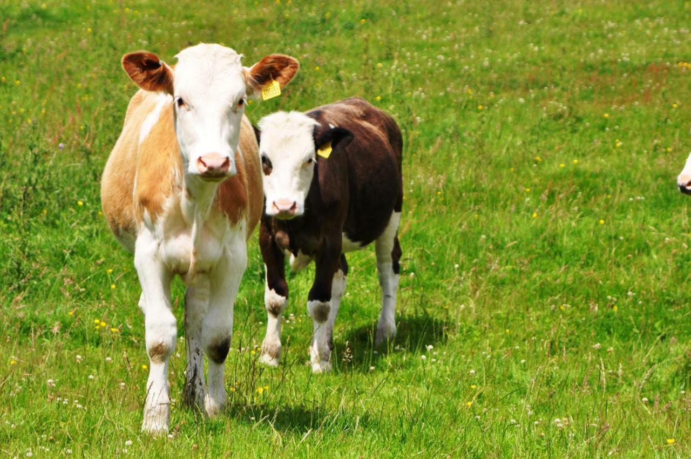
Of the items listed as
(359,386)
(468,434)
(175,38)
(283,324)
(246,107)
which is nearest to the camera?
(468,434)

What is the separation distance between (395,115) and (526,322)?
1132 cm

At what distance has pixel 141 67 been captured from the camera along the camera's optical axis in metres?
9.95

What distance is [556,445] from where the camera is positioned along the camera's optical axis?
33.6 ft

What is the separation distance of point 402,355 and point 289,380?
2784mm

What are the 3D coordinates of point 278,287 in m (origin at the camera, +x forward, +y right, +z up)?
(15.31, -0.56, -0.49)

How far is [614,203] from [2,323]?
954 cm

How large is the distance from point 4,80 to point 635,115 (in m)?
10.1

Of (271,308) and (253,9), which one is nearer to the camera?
(271,308)

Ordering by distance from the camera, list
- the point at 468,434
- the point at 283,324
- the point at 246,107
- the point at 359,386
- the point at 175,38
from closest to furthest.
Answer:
1. the point at 468,434
2. the point at 359,386
3. the point at 283,324
4. the point at 246,107
5. the point at 175,38

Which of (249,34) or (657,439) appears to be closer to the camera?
(657,439)

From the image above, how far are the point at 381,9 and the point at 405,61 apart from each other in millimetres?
6017

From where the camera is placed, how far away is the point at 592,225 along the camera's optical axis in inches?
782

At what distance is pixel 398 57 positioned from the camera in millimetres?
33062

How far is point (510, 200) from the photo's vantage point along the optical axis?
2173cm

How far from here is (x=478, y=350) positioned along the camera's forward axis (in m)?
15.2

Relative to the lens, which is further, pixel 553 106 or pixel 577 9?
pixel 577 9

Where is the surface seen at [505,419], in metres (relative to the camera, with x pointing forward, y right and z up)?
(11.48, 1.01, -1.21)

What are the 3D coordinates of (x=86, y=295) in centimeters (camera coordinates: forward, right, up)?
(1627, -233, -59)

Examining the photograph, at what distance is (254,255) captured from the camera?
18203 millimetres

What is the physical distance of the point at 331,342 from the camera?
51.1 ft

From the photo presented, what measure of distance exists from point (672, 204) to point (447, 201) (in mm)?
2675

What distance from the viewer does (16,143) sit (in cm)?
2239
